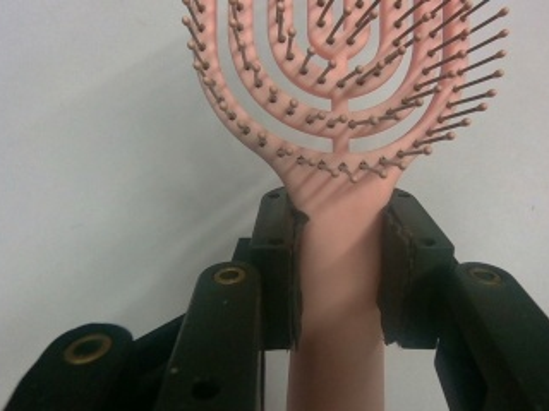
Please report the distance between the lens and point (21,173). Use millimetres. Answer in JSON.
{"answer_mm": 190}
Need the farther of point (151,40) and point (340,363) from the camera. Answer in JSON.
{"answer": "point (151,40)"}
Farther one, the pink hairbrush at (340,129) or point (196,83)? Answer in JSON.
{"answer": "point (196,83)"}
Which has more distance from the camera: point (508,197) or point (354,245)? Answer in JSON.
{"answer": "point (508,197)"}
For this image, is point (457,62) less than 130 mm away from the camera? Answer in JSON.
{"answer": true}
how far away is point (151,40) from the pink hairbrush at (340,129)
Use millimetres. Answer in JSON.
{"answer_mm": 181}
